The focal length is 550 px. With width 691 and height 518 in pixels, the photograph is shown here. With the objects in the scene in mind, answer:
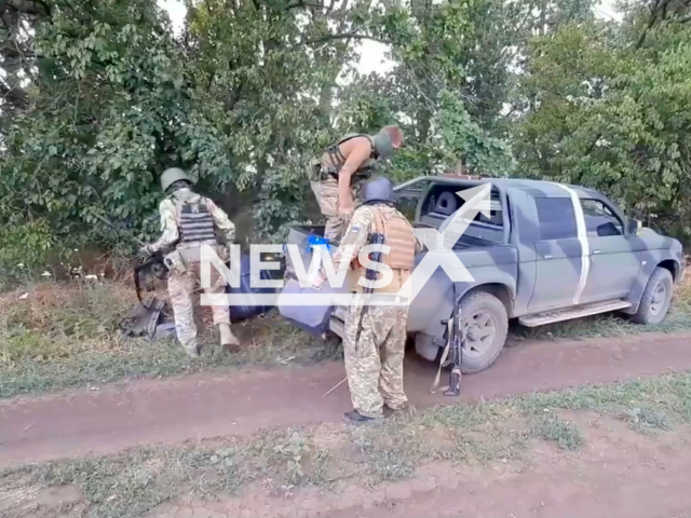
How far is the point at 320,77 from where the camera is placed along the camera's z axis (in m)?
6.31

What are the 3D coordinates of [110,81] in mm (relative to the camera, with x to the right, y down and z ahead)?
(-2525, -1910, 5953)

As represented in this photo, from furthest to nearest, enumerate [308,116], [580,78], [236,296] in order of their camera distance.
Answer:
[580,78]
[308,116]
[236,296]

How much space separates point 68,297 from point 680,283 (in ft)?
25.6

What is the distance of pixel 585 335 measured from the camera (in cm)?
600

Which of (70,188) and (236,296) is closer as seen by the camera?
(236,296)

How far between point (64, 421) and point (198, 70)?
13.9 ft

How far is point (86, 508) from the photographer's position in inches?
116

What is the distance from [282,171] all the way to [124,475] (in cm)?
416

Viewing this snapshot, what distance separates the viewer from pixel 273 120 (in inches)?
255

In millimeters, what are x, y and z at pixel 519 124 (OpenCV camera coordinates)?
(2874, -2215, 9125)

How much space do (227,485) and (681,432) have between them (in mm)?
3190

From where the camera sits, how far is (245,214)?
24.0 feet

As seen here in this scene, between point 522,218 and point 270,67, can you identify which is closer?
point 522,218

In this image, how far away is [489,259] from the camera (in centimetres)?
481

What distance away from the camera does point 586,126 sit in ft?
26.0

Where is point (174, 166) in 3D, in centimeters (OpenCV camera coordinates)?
(-208, -112, 672)

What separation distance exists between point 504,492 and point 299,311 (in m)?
2.05

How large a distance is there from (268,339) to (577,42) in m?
6.39

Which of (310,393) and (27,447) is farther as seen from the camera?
(310,393)

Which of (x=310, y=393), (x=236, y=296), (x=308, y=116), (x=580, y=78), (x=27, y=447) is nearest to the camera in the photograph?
(x=27, y=447)

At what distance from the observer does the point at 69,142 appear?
6.36 m

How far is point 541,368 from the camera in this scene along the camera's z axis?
5.14m
